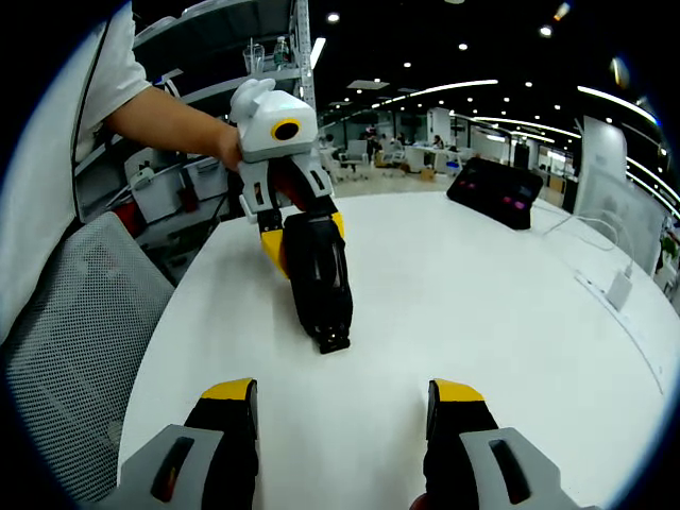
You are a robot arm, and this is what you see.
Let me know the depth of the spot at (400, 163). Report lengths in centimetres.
I'd say 445.1 cm.
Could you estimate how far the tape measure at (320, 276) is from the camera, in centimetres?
Maybe 16.7 cm.
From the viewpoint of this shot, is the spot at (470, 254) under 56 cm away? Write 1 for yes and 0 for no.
1
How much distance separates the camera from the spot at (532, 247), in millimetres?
About 316 mm.
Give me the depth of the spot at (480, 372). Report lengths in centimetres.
14.4 cm.
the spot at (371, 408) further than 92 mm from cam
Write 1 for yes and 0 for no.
1
